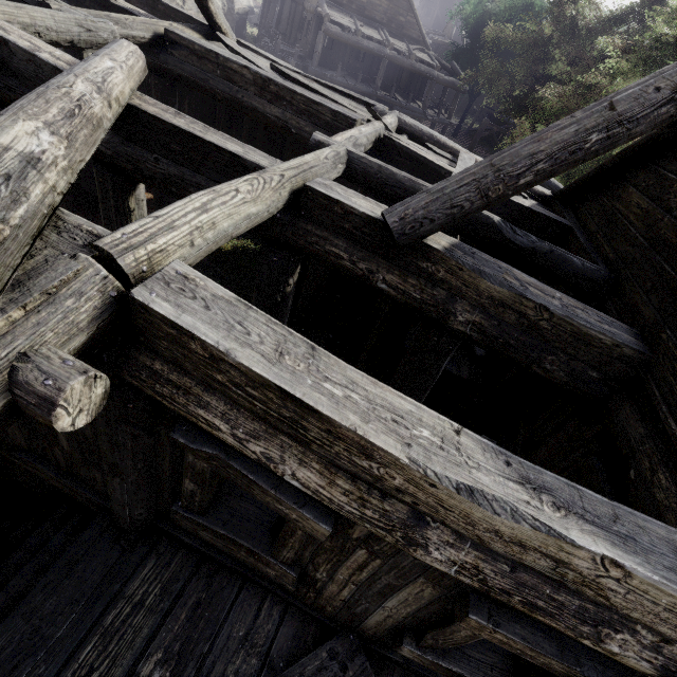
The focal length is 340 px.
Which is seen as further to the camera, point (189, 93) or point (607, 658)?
point (189, 93)

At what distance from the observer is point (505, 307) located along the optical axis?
3688mm

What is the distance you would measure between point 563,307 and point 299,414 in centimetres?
326

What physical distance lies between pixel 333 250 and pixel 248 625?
159 inches

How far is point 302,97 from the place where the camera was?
668 cm

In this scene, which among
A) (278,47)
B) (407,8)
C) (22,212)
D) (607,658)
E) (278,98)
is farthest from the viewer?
(407,8)

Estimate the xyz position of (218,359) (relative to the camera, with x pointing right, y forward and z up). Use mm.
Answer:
(-654, 1845, -112)

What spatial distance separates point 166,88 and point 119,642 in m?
9.61

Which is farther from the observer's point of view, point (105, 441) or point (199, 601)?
point (199, 601)

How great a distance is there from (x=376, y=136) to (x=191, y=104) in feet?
22.9

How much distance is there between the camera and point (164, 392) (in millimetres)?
2098

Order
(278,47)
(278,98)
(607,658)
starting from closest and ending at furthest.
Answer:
1. (607,658)
2. (278,98)
3. (278,47)

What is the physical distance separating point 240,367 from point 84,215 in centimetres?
1157

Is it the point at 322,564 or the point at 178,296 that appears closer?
the point at 178,296

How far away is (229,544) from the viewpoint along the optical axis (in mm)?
3191

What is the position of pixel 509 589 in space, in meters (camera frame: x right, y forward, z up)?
(0.99, 1.97, -1.46)

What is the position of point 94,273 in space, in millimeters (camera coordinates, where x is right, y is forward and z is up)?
(-1302, 1808, 347)

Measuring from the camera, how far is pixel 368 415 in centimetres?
187

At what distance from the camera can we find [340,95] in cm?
845

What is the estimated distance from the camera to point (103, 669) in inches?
115

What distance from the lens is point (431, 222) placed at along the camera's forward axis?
3.35m

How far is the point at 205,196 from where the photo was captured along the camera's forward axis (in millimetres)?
2525

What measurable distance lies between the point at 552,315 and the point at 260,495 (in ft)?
11.0
